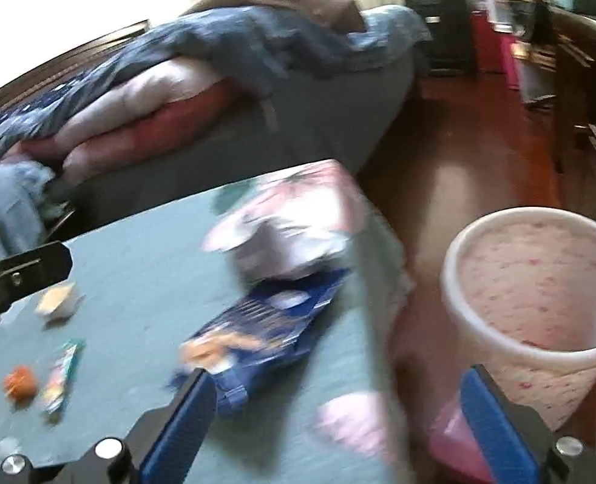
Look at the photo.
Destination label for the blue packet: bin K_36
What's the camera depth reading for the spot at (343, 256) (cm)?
Approx. 28.3 cm.
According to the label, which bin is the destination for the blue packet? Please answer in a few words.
Bin K_36
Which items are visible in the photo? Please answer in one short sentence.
A blue packet, crumpled white paper, a small orange object, a small colourful packet, a floral cloth, a bin and a bed are visible.
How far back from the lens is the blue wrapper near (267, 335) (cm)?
Approx. 21.8 cm.
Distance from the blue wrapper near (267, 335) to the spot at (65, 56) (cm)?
Approx. 278.1 cm.
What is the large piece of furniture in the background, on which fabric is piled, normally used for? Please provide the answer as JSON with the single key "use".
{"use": "sleeping"}
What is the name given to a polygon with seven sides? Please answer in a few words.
A heptagon
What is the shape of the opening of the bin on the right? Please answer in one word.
Round
